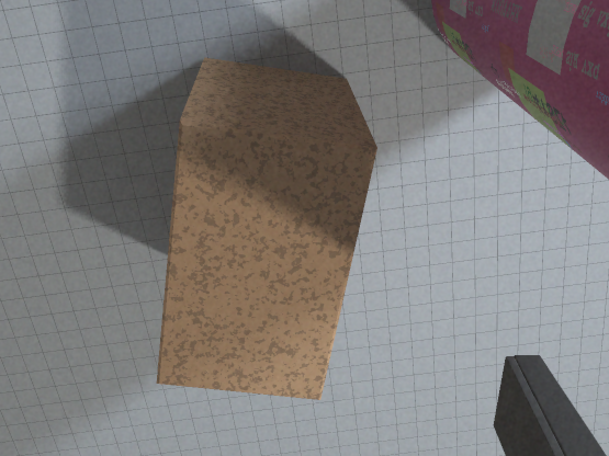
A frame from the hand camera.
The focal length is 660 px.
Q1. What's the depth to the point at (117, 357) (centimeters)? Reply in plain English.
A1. Looking through the camera, the point at (117, 357) is about 25.6 cm away.

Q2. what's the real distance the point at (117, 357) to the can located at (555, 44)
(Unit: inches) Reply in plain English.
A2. Straight-line distance, the point at (117, 357) to the can located at (555, 44): 7.9 in.

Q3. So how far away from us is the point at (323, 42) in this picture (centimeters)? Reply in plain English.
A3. Along the camera's viewing axis, the point at (323, 42) is 20.6 cm out.

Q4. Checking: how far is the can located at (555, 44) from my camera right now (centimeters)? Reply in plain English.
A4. From the lens, the can located at (555, 44) is about 11.2 cm away.

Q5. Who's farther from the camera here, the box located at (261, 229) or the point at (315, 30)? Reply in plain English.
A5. Between the box located at (261, 229) and the point at (315, 30), the object deeper in the scene is the point at (315, 30).

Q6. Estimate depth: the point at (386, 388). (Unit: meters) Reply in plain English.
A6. The point at (386, 388) lies at roughly 0.270 m from the camera.

